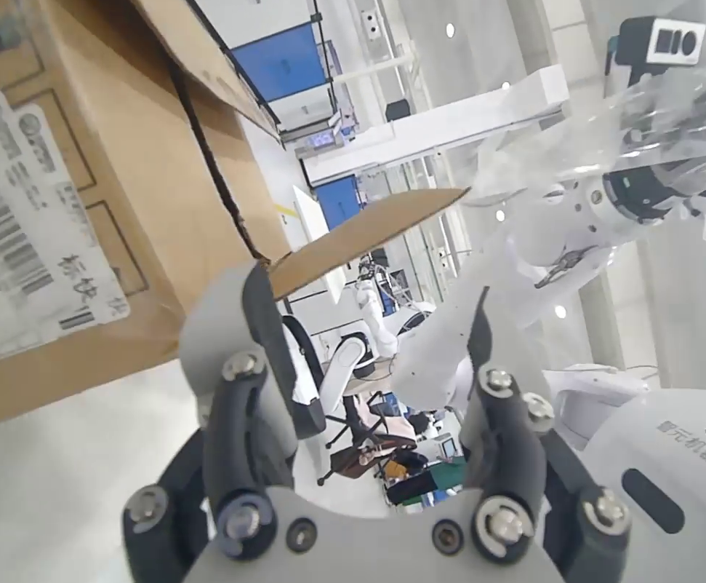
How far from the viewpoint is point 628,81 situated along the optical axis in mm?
258

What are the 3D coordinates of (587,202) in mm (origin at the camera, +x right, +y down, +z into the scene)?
(212, -81, 299)

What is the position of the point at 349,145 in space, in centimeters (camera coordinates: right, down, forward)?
(-6.9, -287.9, 682.2)

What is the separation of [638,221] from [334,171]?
281.47 inches

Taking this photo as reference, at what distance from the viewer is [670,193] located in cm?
24.2

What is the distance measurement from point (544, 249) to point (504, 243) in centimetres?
4.6

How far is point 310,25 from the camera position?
3596 millimetres

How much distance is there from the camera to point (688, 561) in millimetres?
216

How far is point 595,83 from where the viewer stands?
6.210 m

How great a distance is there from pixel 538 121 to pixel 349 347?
746.8cm

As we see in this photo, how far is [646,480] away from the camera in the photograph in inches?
11.01

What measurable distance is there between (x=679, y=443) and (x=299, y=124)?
22.031ft

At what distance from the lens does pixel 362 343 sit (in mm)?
1990

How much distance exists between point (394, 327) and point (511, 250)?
161.5cm

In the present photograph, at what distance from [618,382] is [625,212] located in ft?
0.995

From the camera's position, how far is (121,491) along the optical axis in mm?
290

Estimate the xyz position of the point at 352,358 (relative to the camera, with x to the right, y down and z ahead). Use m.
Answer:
(0.000, 0.377, 1.966)

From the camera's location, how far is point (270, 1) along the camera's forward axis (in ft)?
10.129
